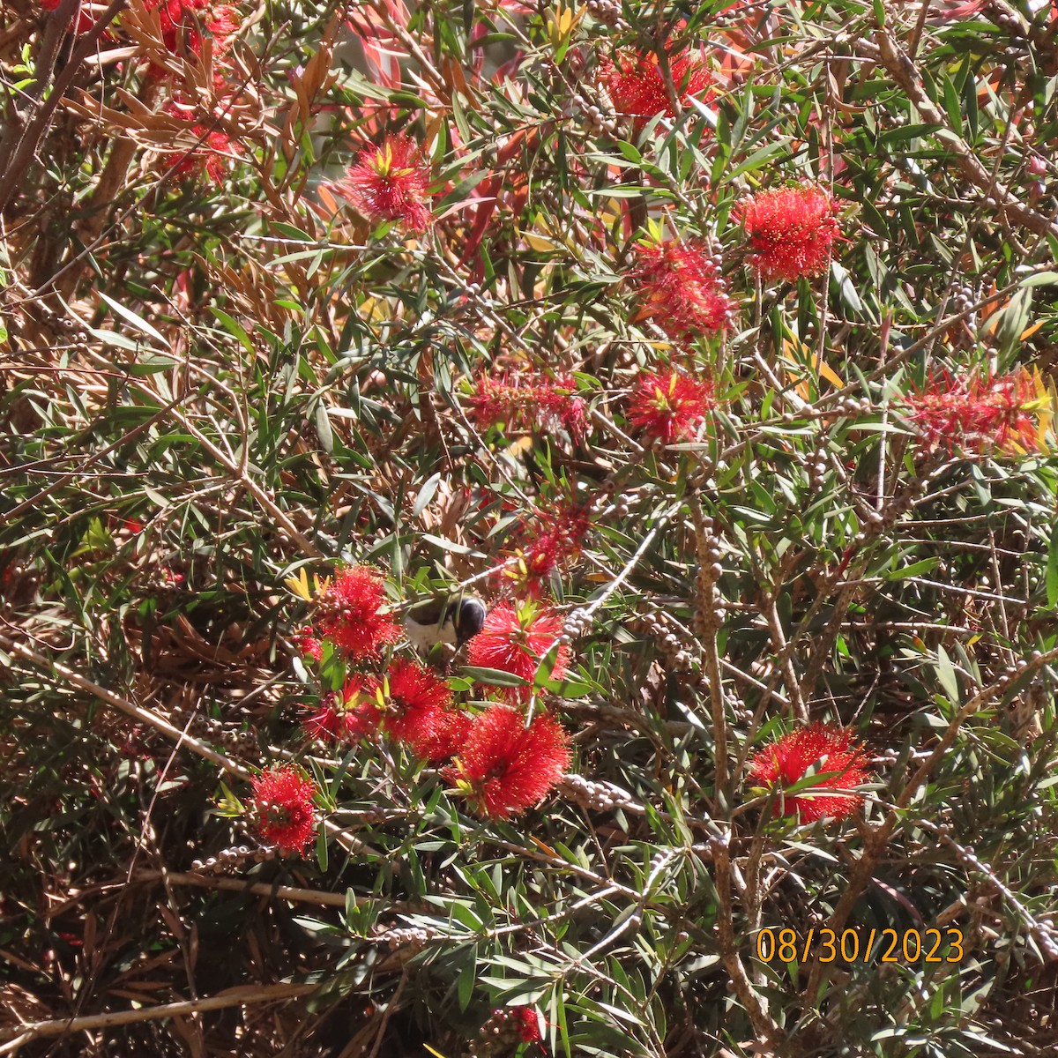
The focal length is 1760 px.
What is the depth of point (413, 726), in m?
1.208
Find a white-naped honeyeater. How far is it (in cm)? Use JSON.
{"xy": [444, 622], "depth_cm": 124.5}
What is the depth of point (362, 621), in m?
1.189
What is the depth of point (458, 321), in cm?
132.4
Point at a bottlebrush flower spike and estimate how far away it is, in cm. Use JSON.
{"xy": [979, 412], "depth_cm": 105.8}
